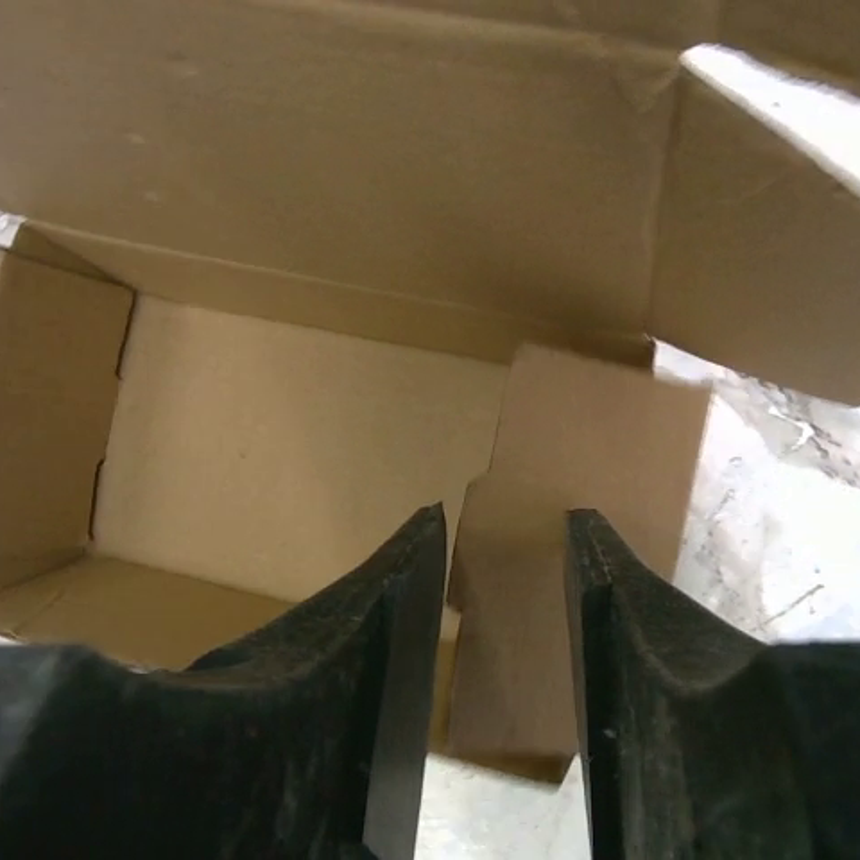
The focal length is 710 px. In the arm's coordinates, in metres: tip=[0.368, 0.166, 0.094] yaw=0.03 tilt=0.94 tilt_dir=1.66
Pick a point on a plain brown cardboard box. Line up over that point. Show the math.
Plain brown cardboard box: at (452, 183)
Going straight down, the gripper lands at: (505, 519)
Gap right in the picture ≈ -0.004 m
Gap up in the picture ≈ 0.056 m
Picture right, in the arm's axes = (cos(yaw), sin(yaw)) = (cos(0.03), sin(0.03)) = (1.000, 0.030)
Picture up, in the arm's axes = (-sin(yaw), cos(yaw)) = (-0.030, 1.000)
Move = gap right × picture right + gap up × picture up = -0.004 × (1.000, 0.030) + 0.056 × (-0.030, 1.000) = (-0.006, 0.056) m
New position = tip + move = (0.368, 0.166) + (-0.006, 0.056) = (0.362, 0.222) m
Length of the move = √((-0.006)² + 0.056²) = 0.056 m
Already lined up (within 0.02 m)? 0.056 ≥ 0.02, so no
